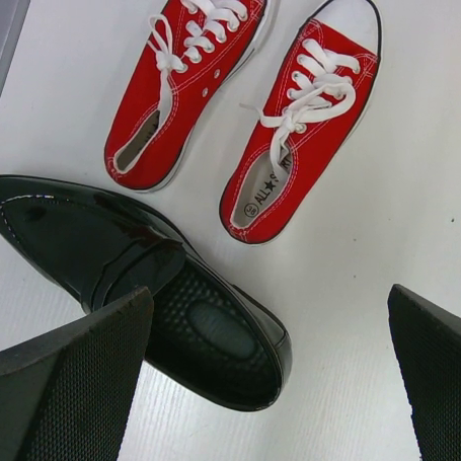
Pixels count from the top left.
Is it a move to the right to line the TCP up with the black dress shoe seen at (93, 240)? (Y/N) N
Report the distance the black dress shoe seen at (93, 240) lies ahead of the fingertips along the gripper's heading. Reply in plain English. Roughly 12.1 centimeters.
